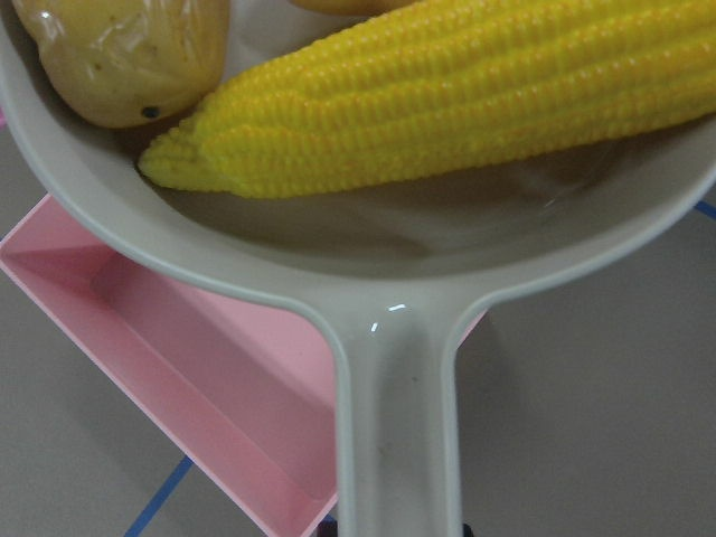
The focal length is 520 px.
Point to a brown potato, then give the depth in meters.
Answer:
(124, 56), 0.128 meters

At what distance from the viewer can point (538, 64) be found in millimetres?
108

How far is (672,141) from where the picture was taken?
130 millimetres

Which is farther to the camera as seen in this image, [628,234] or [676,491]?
[676,491]

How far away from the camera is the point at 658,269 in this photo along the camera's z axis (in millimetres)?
436

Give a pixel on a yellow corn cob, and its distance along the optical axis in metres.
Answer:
(446,101), 0.112 metres

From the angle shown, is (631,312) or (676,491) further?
(631,312)

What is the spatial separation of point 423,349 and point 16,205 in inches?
21.97

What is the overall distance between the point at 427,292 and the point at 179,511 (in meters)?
0.399

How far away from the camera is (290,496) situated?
38.7cm

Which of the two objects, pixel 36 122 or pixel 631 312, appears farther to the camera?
pixel 631 312

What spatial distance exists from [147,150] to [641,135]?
5.40 inches

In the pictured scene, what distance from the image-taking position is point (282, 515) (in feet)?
1.144

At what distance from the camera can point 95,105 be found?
0.134 metres

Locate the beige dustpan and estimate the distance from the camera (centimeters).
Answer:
(392, 437), 11.1 centimeters

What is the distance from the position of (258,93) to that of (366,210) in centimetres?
4.7

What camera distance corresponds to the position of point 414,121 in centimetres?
11.4

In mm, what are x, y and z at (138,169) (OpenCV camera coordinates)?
(-63, -29, 149)

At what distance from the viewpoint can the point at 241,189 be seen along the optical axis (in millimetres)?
136

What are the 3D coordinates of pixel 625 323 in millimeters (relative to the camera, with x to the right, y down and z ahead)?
(219, 43, 427)
